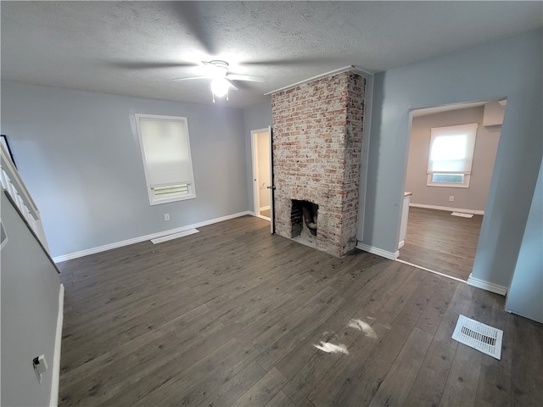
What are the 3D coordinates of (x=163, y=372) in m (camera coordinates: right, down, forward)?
(-0.83, 1.30, 1.64)

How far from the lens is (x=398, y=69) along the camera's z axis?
2727 millimetres

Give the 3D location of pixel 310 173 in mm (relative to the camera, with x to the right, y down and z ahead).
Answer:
(630, -481, 3418)

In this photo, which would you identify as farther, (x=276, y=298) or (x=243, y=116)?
(x=243, y=116)

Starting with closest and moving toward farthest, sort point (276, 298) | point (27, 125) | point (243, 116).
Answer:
point (276, 298) < point (27, 125) < point (243, 116)

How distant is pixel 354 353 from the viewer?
1.76m

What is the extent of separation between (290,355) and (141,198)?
3.74m

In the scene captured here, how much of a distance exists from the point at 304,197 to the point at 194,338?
248cm

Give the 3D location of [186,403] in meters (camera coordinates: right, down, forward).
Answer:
(-0.57, 1.34, 1.44)

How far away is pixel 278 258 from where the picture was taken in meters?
3.34

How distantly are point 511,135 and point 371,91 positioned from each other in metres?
1.59

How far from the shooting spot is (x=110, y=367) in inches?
66.4

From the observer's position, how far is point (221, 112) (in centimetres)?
478

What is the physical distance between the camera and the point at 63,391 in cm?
151

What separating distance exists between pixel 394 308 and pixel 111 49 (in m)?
3.81

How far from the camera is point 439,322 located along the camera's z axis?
79.9 inches

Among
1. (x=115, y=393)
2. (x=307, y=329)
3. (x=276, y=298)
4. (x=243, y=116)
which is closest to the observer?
(x=115, y=393)

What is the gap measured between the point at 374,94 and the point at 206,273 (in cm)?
342

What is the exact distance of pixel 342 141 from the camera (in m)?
2.94

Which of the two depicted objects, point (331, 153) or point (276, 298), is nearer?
point (276, 298)

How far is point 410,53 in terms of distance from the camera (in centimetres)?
233

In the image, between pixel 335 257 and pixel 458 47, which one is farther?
pixel 335 257

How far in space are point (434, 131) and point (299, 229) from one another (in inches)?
182
